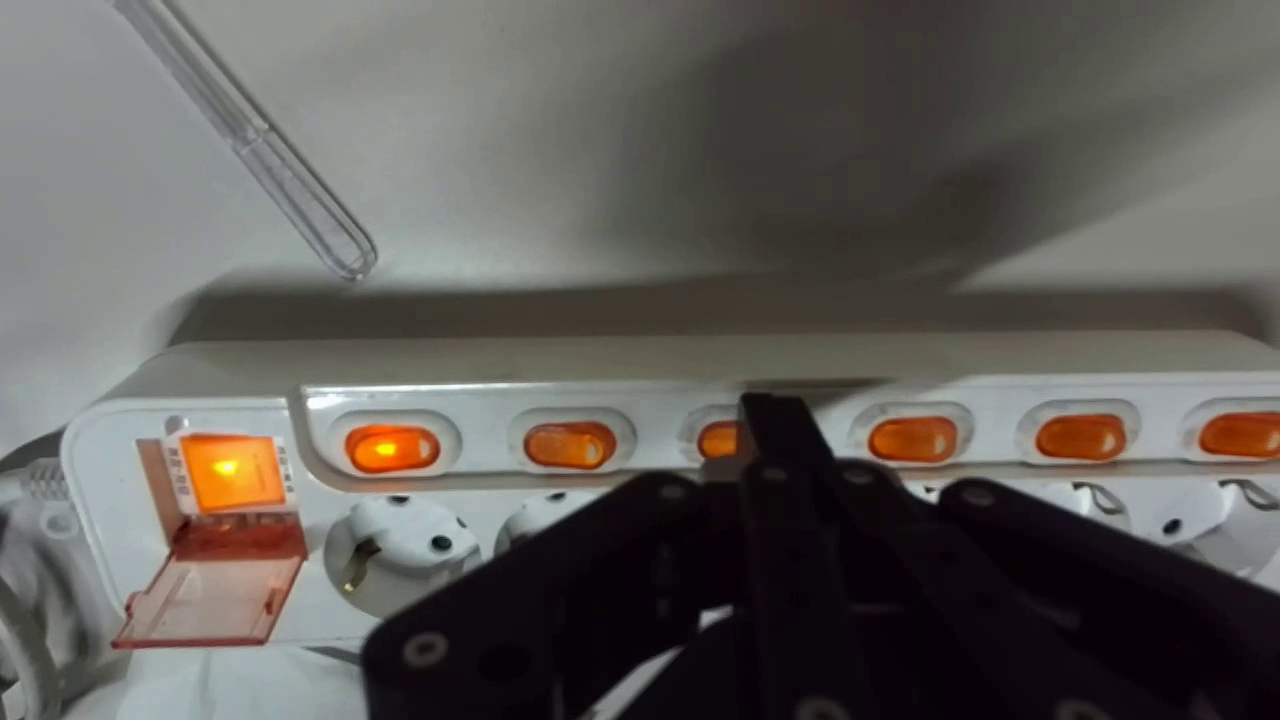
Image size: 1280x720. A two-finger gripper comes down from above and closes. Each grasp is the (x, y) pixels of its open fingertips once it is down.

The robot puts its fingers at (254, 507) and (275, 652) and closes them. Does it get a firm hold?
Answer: Yes

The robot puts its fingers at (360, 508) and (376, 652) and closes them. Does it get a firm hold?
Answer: No

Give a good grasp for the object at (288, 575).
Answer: [[216, 495], [244, 664]]

